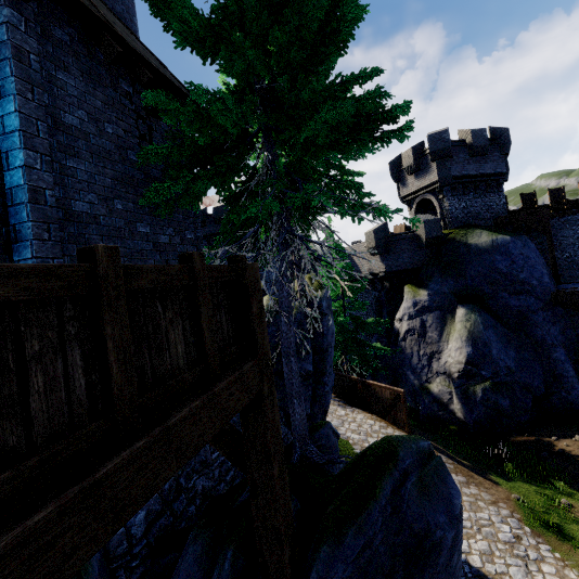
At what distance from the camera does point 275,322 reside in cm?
1050

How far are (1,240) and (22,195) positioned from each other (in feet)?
2.07

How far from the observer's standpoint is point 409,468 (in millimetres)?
5015

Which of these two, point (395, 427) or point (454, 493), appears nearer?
point (454, 493)

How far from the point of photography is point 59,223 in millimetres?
5356

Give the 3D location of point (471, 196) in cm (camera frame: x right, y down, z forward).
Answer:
(1303, -667, 2434)

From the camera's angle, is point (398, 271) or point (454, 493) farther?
point (398, 271)

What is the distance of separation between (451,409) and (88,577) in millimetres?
18724

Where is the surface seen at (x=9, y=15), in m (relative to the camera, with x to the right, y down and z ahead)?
(-3.74, -3.66, 4.42)

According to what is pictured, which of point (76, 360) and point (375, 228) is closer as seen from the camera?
point (76, 360)

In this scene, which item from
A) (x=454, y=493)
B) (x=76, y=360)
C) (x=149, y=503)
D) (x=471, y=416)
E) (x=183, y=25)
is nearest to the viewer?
(x=76, y=360)

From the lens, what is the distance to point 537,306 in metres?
19.7

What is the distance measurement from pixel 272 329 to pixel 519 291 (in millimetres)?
16931

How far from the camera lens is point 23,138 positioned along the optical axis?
448 centimetres

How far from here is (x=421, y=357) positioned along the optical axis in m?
20.9

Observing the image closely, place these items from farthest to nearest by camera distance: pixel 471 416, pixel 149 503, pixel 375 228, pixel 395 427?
pixel 375 228 > pixel 471 416 > pixel 395 427 > pixel 149 503

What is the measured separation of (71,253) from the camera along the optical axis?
551 cm

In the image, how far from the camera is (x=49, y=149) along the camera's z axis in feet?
15.8

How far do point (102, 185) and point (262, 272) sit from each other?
30031 mm

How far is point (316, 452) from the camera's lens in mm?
6232

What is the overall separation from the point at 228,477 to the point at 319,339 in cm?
461

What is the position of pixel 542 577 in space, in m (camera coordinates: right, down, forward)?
(6.79, 7.67, 9.77)

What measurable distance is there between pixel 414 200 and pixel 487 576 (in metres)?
23.6
